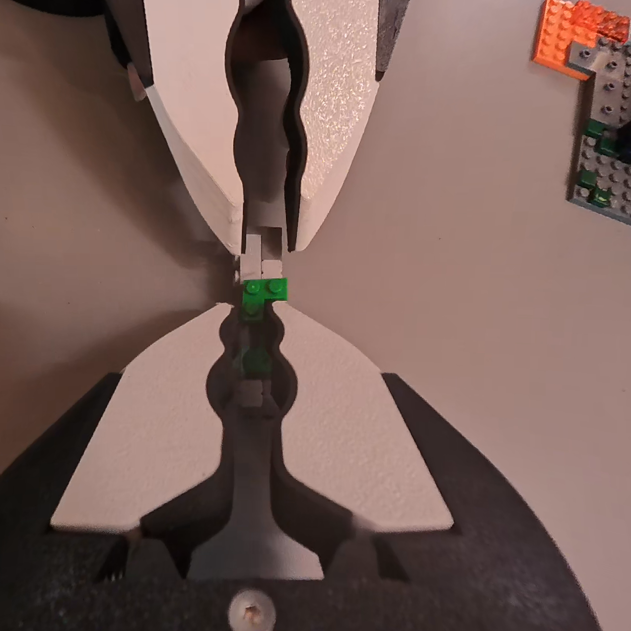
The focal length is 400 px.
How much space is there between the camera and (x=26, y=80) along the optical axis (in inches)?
6.64

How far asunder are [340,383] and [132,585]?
0.189ft

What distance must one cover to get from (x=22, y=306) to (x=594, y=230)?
0.884 feet

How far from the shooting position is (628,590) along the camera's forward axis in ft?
0.58

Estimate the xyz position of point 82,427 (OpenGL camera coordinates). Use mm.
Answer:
(-47, -23, -73)

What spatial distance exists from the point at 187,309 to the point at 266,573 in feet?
0.34

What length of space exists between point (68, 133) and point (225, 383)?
148 mm

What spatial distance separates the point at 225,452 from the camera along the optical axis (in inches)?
2.86

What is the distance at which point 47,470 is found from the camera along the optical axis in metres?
0.06

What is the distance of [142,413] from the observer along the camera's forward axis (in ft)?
0.26

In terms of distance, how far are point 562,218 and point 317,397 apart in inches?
7.61

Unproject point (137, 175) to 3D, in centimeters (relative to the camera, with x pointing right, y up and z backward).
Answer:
(-8.1, 6.2, -17.1)

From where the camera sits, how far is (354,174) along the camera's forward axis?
0.20 meters

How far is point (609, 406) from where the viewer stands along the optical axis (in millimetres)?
201

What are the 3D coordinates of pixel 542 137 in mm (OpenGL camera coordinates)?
(115, 93, -238)

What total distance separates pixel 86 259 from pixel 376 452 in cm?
14.1

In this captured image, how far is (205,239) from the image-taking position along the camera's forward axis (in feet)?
0.56

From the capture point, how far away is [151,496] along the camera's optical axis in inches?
2.45
